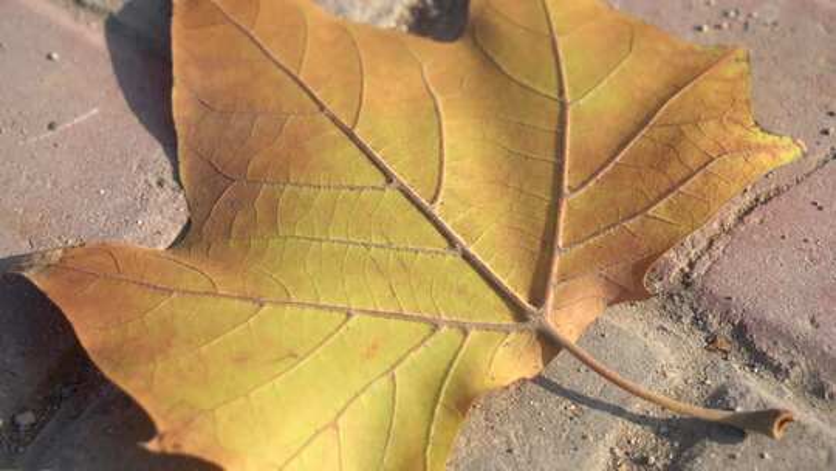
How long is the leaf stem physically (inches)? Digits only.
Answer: 2.2
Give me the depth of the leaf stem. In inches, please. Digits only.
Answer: 12.5
